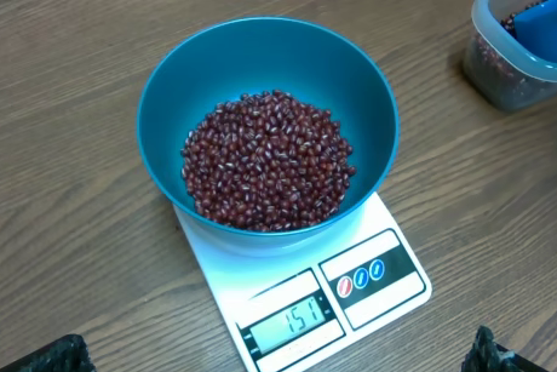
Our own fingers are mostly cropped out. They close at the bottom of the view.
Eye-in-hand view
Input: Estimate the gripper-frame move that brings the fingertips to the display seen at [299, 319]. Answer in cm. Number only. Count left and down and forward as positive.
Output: -1, 12, 15
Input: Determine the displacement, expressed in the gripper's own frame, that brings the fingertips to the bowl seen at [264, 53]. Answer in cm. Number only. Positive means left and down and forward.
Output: 1, -5, 26
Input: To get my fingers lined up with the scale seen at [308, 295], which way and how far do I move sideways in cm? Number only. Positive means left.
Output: -2
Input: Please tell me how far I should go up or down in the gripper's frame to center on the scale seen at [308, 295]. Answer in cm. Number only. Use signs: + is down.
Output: 11
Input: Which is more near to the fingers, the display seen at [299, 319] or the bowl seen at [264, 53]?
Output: display
